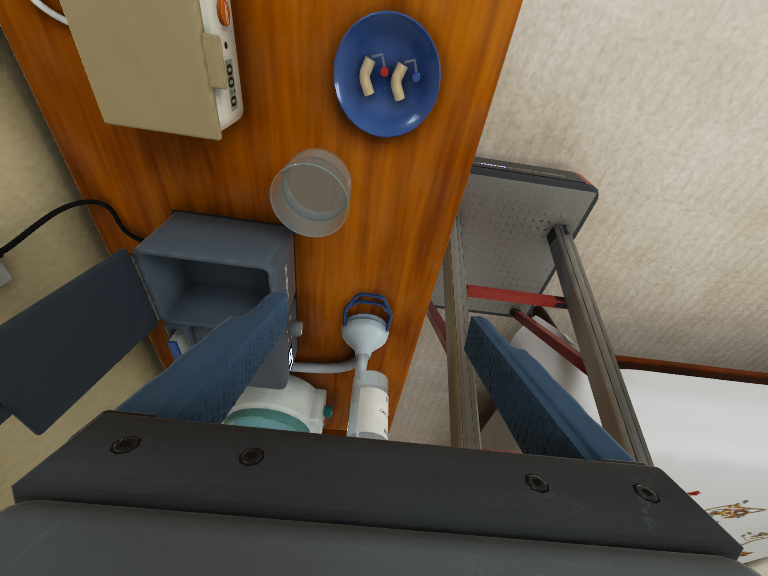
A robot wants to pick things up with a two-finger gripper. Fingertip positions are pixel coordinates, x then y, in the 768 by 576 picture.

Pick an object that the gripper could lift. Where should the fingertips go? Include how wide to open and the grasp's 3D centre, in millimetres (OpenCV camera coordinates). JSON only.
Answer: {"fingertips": [[347, 347], [378, 351]], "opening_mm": 47, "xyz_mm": [-31, 93, 498]}

